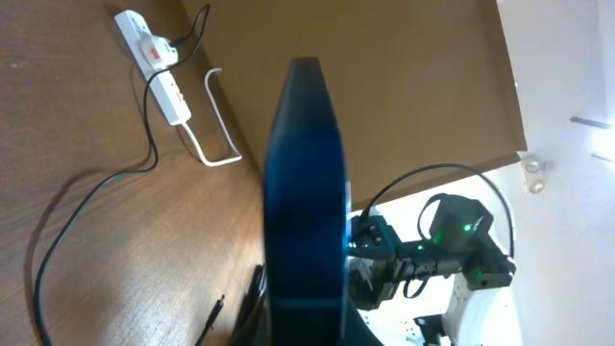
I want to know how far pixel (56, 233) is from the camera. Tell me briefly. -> Close to 303 mm.
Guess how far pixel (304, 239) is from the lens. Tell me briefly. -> 58 mm or so.
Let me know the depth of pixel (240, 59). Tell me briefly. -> Depth: 924 mm.
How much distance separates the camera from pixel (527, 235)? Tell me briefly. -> Maybe 2702 mm.
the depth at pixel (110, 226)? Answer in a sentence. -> It's 369 mm away.
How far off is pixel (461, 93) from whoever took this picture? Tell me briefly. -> 907 mm or so.
